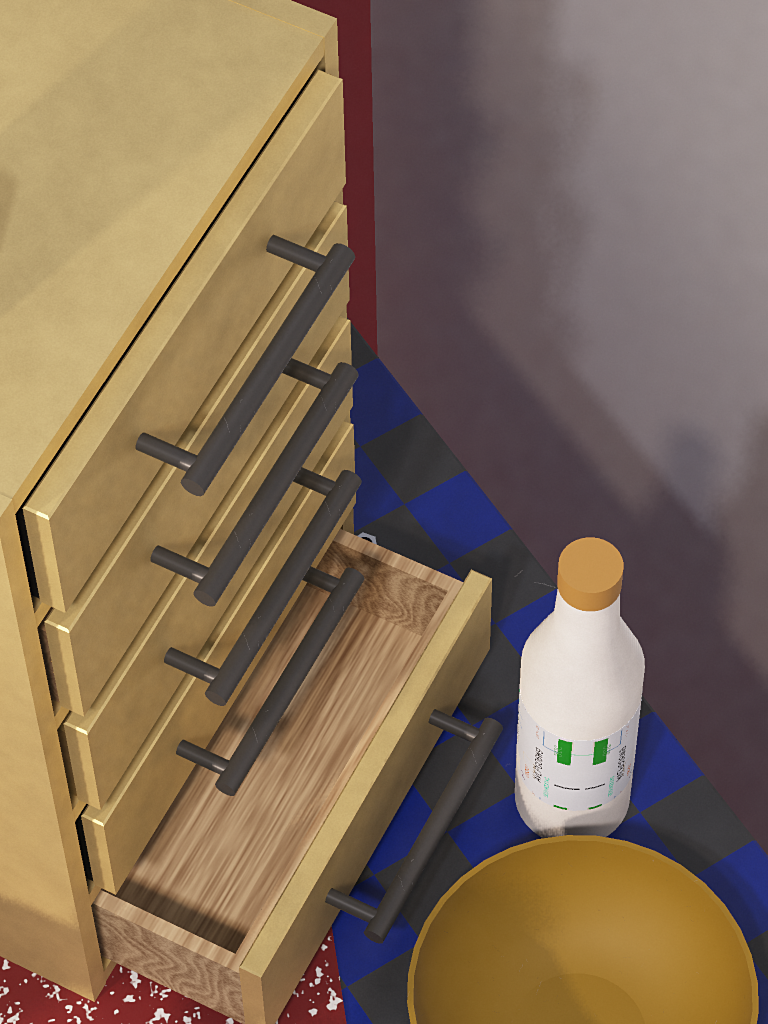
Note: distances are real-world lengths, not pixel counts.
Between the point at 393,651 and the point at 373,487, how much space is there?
0.376ft

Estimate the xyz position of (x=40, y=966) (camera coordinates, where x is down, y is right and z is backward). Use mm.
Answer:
(227, -172, -1695)

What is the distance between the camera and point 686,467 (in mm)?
2253

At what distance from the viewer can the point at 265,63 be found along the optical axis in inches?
56.27

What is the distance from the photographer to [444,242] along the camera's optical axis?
2.453m

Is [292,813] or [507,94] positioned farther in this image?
[507,94]

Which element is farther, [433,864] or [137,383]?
[433,864]

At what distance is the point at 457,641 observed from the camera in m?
1.711

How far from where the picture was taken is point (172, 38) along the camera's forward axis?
143.7cm

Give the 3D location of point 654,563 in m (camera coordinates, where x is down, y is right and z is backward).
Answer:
(0.036, 0.191, -2.393)

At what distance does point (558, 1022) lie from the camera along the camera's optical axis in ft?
5.538

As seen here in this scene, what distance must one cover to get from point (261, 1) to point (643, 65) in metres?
0.598

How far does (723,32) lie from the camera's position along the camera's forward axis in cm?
189.2

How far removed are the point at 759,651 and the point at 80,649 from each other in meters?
0.954

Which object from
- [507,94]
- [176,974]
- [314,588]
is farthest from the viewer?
[507,94]

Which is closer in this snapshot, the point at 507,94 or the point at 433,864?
the point at 433,864

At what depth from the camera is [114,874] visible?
1601mm

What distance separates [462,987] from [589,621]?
221 mm

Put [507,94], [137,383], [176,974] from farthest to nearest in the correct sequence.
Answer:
[507,94]
[176,974]
[137,383]

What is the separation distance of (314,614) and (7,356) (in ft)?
1.563

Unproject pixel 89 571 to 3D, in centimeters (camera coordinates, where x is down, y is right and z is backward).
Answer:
(2.5, -12.1, -139.6)

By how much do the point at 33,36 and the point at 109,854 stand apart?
38.9cm

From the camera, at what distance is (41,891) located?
63.37 inches
